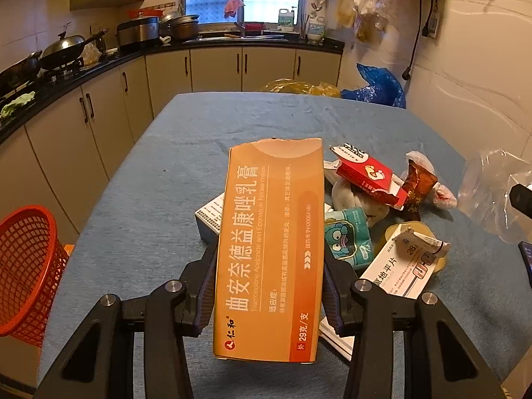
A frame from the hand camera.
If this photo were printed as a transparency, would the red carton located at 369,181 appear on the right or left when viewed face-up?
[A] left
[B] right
B
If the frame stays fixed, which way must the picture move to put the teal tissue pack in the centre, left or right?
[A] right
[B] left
B
